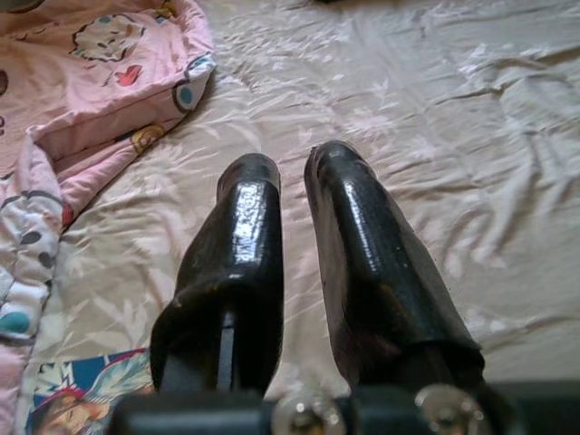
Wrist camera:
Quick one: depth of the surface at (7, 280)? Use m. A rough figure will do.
0.43 metres.
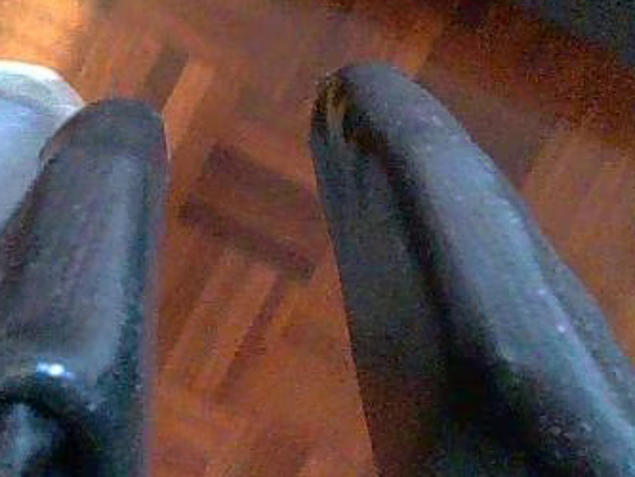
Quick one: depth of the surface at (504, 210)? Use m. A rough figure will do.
0.07 metres.
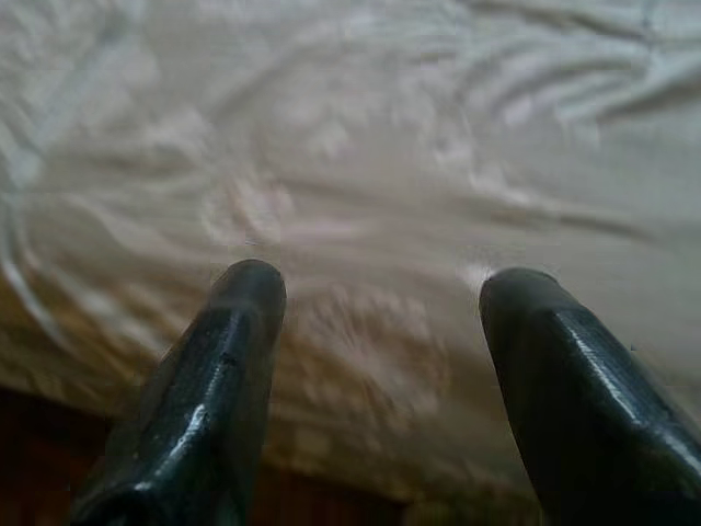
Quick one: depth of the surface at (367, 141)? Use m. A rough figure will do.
0.30 metres.
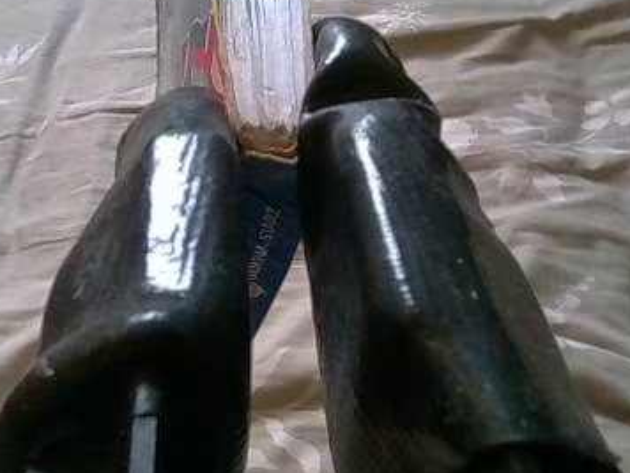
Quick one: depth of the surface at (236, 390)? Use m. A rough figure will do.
0.08 metres.
